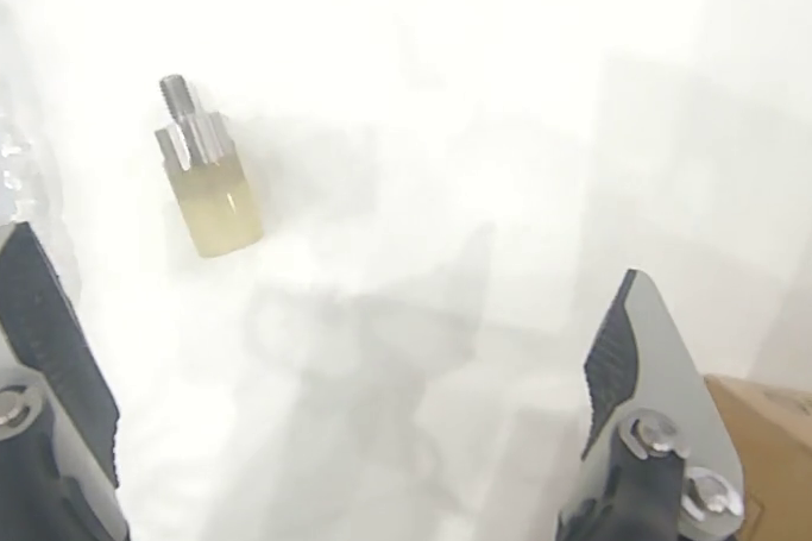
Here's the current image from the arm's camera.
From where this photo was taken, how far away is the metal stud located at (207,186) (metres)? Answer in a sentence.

From where the picture was taken, the metal stud located at (207,186) is about 0.195 m away.

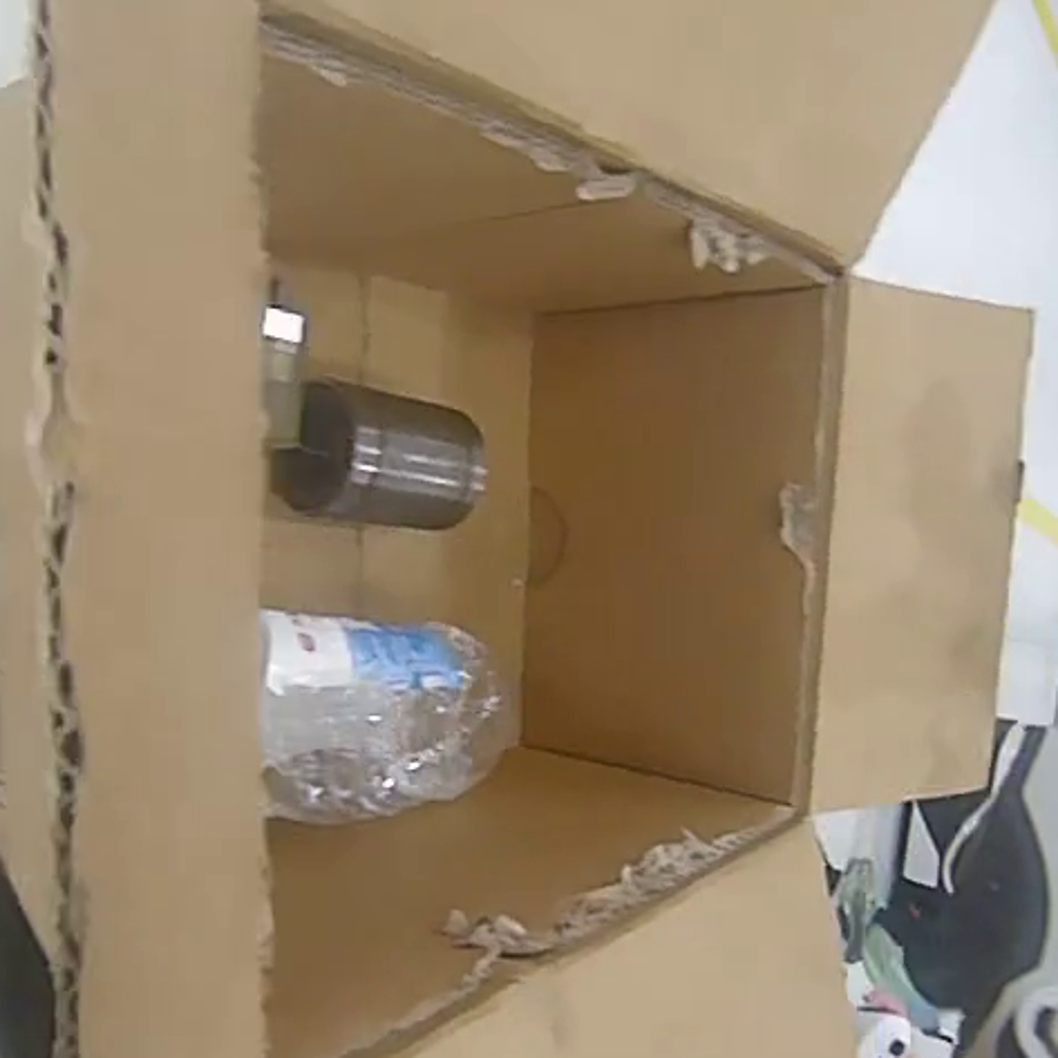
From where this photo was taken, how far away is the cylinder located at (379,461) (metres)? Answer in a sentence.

From where the picture was taken, the cylinder located at (379,461) is about 0.394 m away.

